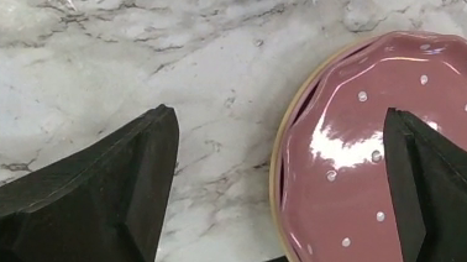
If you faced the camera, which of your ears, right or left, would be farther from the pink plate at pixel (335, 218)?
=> Right
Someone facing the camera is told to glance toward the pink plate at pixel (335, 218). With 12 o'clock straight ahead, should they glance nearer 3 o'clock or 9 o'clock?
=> 9 o'clock
